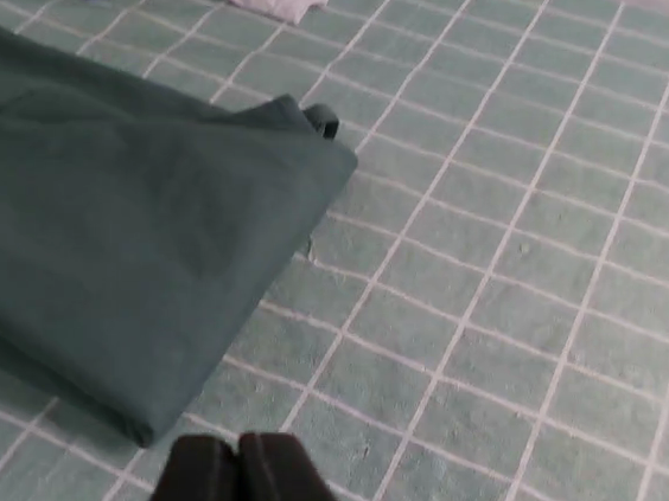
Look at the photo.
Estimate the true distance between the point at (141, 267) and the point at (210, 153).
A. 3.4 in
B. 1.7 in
A
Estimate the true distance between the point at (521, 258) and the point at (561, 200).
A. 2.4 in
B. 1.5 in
A
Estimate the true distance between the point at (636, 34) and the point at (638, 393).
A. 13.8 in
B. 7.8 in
A
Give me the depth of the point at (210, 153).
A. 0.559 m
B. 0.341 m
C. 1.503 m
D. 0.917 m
A
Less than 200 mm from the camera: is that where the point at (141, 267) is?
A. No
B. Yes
A
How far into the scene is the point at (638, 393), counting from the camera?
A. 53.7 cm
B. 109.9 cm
A
